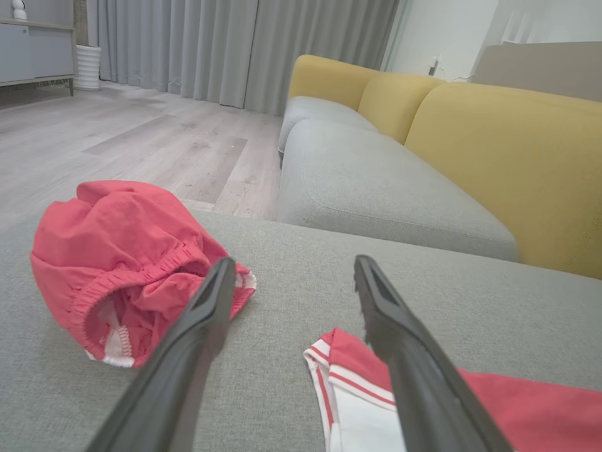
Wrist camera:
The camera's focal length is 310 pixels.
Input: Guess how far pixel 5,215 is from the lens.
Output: roughly 91.1 cm
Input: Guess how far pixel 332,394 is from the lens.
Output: roughly 21.2 cm
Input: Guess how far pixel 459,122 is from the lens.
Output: roughly 119.7 cm
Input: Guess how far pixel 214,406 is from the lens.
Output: roughly 19.6 cm
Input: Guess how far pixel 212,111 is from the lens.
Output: roughly 307.4 cm
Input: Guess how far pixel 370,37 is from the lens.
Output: roughly 335.2 cm
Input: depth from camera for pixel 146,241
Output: roughly 23.5 cm
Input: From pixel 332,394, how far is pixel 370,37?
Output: roughly 386.8 cm
